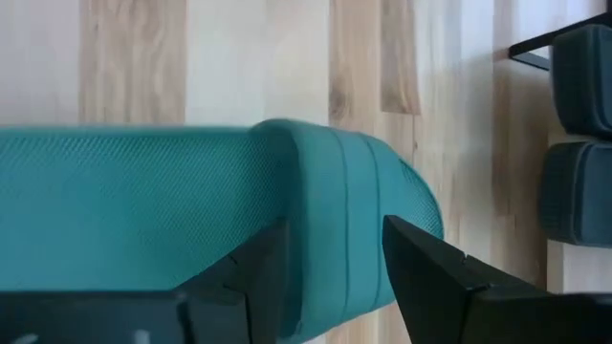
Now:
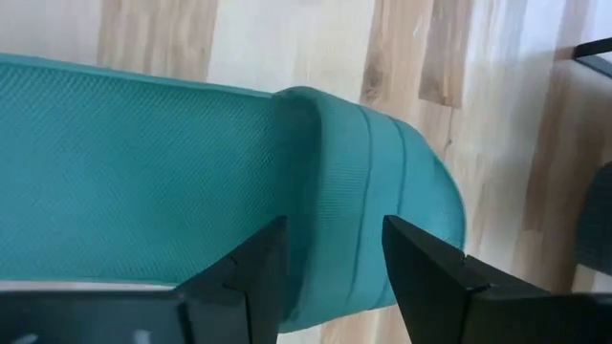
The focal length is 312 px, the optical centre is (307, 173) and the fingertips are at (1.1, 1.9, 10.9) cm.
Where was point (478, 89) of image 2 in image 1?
[433, 95]
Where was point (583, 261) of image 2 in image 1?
[550, 235]
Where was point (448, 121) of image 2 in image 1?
[411, 128]
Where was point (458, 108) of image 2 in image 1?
[418, 115]
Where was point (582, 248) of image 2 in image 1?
[546, 224]
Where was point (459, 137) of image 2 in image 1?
[423, 140]
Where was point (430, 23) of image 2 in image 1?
[380, 44]
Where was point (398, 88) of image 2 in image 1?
[361, 105]
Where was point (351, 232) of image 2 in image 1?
[342, 242]
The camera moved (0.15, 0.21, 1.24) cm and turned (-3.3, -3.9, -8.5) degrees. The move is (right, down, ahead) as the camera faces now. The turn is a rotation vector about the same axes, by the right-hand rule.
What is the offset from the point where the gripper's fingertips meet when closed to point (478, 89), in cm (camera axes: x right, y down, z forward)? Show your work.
Match in image 1: (433, 95)
Lens distortion: small
Corrected for the turn = (433, 95) rotated by (3.3, 3.9, 8.5) degrees = (473, 95)
Shift in y = 95 - 89 = 6 px, too small to triangulate
Depth by eye: about 22.3 cm
Right of the camera: about 12.4 cm
Down from the camera: about -6.1 cm
From the fingertips = (right, down, depth) - fingertips = (12.4, -6.1, 22.3) - (1.1, 1.9, 10.9) = (11.3, -8.0, 11.4) cm
Between the fingers? no
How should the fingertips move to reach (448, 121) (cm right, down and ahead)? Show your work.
Match in image 1: (411, 128)
Lens distortion: small
Corrected for the turn = (411, 128) rotated by (3.3, 3.9, 8.5) degrees = (443, 126)
Shift in x = 443 - 448 = -5 px, too small to triangulate
Depth by eye: about 21.6 cm
Right of the camera = (x - centre x) * depth / focal length = (448 - 307) * 21.6 / 312 = 9.8 cm
Down from the camera = (y - centre y) * depth / focal length = (121 - 173) * 21.6 / 312 = -3.6 cm
From the fingertips = (right, down, depth) - fingertips = (9.8, -3.6, 21.6) - (1.1, 1.9, 10.9) = (8.7, -5.5, 10.7) cm
Between the fingers? no
